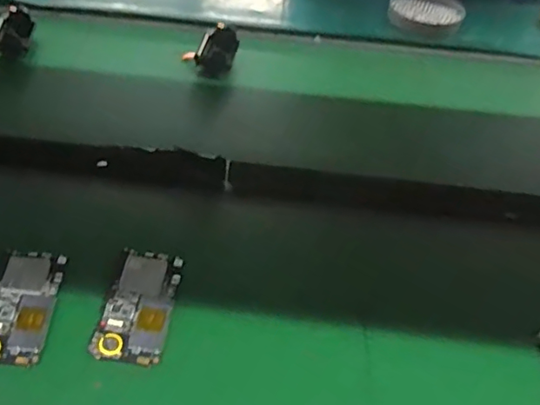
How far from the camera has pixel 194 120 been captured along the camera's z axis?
812mm

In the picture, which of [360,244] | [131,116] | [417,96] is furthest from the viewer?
[417,96]

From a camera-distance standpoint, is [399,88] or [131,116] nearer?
[131,116]

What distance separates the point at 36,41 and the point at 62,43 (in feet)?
0.12

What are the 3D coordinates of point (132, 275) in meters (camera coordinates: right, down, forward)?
(-0.136, 0.072, 0.530)

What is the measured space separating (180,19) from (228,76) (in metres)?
0.15

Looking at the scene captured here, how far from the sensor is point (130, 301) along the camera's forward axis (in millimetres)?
508

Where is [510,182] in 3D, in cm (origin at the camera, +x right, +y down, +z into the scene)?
(30.9, -2.2, 78.5)

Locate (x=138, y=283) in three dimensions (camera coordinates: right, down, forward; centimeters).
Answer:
(-12.9, 7.9, 52.3)

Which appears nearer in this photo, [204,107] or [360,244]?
[360,244]

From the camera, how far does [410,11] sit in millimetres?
945

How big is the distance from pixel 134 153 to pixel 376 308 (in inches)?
13.11

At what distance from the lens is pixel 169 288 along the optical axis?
52.6 cm

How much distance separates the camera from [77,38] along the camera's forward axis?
80.1cm

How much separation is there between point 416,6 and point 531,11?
0.17 metres

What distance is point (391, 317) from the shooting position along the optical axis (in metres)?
0.65

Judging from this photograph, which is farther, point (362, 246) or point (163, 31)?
point (163, 31)

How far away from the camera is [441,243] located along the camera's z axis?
652 millimetres

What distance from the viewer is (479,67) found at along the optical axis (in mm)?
904

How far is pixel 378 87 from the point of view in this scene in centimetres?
87.3

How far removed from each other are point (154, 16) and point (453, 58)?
0.46 meters

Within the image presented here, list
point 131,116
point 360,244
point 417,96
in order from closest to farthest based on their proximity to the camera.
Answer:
point 360,244
point 131,116
point 417,96

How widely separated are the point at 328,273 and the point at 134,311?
25.0cm
